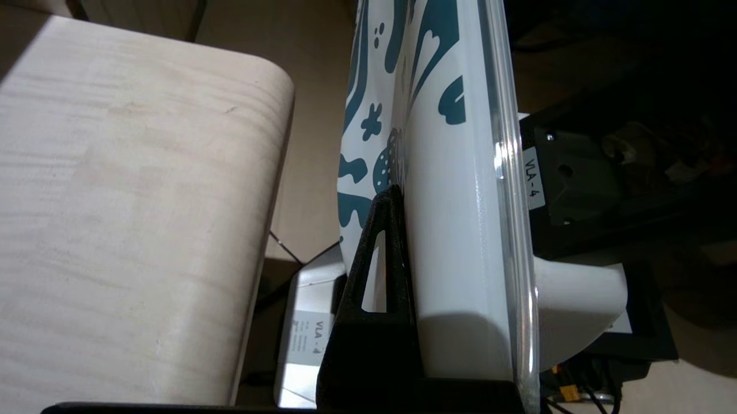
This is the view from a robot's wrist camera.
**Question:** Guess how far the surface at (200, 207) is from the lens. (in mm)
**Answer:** 271 mm

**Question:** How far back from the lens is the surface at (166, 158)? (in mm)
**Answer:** 282 mm

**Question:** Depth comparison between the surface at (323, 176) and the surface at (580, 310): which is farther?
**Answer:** The surface at (323, 176)

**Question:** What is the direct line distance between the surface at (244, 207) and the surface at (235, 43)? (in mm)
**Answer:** 1268 mm

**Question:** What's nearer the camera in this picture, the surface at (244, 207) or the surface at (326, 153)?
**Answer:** The surface at (244, 207)

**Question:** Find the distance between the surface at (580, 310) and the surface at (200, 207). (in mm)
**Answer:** 253 mm

